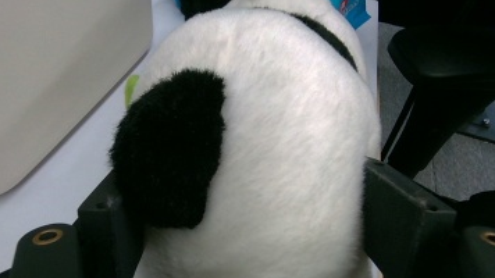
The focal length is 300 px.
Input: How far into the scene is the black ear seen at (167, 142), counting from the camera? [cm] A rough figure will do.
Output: Around 8 cm
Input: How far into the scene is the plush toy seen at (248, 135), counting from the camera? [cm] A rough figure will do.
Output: Around 8 cm
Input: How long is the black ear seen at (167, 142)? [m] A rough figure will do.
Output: Around 0.04 m
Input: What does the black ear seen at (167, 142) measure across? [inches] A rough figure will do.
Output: Around 1 in
